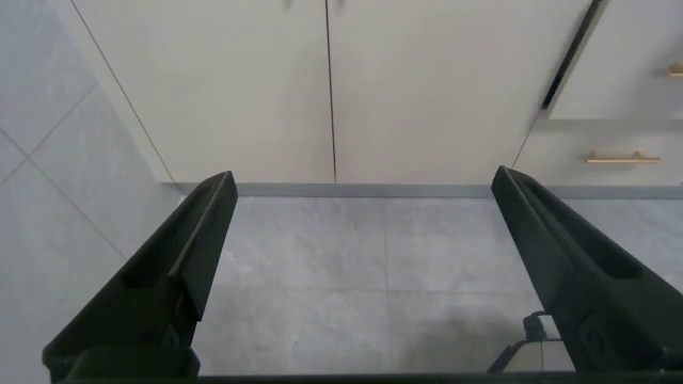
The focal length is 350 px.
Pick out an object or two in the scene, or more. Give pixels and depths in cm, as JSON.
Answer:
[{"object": "grey floor", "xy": [351, 267], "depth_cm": 86.8}, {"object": "cabinet doors", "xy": [320, 85], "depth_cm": 66.3}]

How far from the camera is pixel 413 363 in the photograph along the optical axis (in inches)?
28.52

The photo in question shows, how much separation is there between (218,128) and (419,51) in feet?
1.46

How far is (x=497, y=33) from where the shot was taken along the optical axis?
580 mm

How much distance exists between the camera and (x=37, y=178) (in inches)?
21.02

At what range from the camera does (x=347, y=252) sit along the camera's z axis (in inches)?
35.33

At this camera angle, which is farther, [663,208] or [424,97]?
[663,208]

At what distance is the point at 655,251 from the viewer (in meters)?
0.87

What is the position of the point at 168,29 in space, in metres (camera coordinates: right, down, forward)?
(-0.296, -0.285, 0.579)

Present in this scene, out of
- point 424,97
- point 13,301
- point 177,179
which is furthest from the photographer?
point 177,179

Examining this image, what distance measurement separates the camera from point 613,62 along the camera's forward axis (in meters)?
0.62

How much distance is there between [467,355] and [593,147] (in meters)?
0.55

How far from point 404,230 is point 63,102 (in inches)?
30.77

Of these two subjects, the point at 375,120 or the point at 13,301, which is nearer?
the point at 13,301

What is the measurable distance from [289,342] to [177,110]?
551 millimetres

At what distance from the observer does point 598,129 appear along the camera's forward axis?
0.74 meters

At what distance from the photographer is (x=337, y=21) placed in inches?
22.37

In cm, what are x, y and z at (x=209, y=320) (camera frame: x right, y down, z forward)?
(-30.2, 28.5, 78.3)
